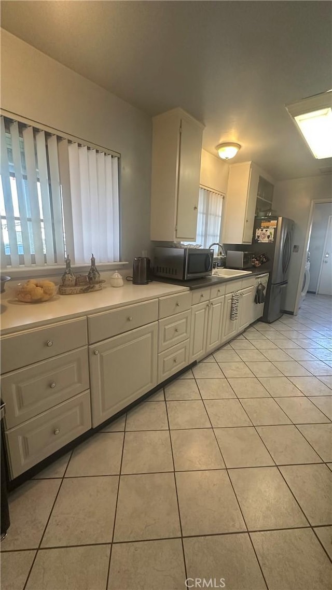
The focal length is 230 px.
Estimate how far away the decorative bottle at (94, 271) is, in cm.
180.6
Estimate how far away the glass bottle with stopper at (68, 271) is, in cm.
165.7
